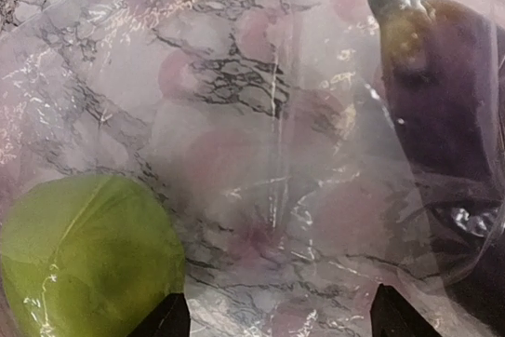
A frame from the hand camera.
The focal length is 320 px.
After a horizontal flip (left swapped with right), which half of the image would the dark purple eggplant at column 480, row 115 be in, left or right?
left
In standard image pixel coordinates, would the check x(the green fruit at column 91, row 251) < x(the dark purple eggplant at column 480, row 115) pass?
yes
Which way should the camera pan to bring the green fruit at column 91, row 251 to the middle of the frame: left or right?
left
